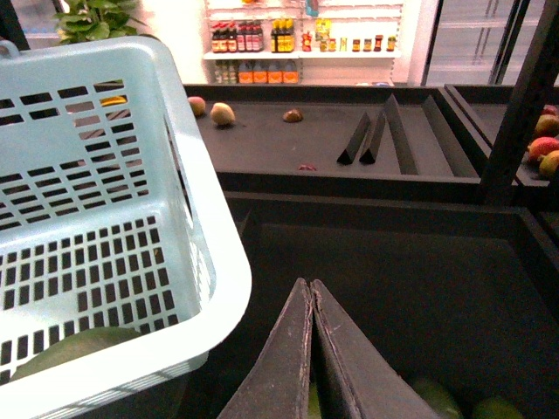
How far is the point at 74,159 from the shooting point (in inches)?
13.65

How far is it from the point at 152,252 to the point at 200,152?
0.205 m

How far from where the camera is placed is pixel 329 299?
0.087m

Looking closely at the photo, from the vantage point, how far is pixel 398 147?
1.057 m

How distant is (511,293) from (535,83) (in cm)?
37.6

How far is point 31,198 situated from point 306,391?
421mm

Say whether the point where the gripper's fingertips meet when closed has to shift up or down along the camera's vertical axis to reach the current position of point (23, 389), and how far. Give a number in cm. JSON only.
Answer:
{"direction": "down", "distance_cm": 4.6}

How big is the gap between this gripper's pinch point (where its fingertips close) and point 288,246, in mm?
639

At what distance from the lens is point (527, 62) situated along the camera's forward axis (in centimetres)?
60.6

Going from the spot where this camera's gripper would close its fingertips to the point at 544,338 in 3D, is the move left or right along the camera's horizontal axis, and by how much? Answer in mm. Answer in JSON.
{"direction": "right", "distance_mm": 415}

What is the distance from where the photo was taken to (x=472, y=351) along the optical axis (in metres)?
0.533

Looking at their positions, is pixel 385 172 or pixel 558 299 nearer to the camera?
pixel 558 299

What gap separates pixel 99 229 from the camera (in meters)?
0.400

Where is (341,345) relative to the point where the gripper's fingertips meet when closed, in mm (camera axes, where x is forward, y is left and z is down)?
(-28, -5, 5)

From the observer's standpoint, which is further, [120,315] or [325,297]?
[120,315]

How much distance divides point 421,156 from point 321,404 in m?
1.038

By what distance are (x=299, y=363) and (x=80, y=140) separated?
0.348 m

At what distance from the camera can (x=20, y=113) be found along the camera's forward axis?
300 millimetres

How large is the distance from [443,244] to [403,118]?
25.98 inches

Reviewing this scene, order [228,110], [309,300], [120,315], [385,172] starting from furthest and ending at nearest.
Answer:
[228,110]
[385,172]
[120,315]
[309,300]

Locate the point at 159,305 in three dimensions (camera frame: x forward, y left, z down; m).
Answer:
(0.353, 0.122, 0.094)

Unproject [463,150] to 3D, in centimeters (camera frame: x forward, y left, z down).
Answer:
(95.7, -50.9, -17.6)

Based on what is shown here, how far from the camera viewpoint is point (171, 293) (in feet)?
1.189

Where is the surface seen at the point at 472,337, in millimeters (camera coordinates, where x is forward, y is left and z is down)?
(554, -311, 199)

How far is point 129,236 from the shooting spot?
1.312ft

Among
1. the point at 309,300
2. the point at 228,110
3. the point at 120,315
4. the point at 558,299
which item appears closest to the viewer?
the point at 309,300

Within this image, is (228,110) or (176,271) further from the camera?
(228,110)
